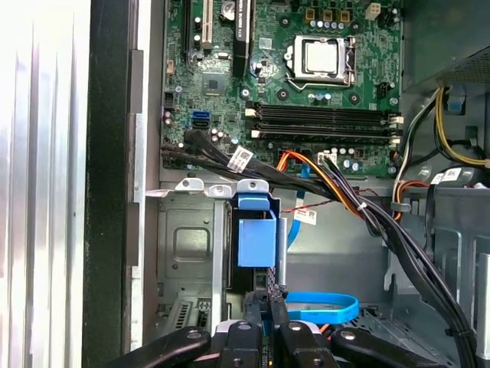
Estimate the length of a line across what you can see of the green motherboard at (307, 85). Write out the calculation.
True span ≈ 24.5 cm
Edges: (163, 81), (399, 88)
Span in pixels = √((399 − 163)² + (88 − 81)²) = 236 px
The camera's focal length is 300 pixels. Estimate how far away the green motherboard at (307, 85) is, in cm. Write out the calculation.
Distance = focal length × true span ÷ span in pixels = 300 × 24.5 ÷ 236 = 31.1 cm
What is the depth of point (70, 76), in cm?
31.1
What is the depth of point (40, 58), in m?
0.31
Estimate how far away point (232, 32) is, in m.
0.30
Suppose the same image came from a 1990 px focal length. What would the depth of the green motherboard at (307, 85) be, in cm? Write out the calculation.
Distance = focal length × true span ÷ span in pixels = 1990 × 24.5 ÷ 236 = 206.6 cm
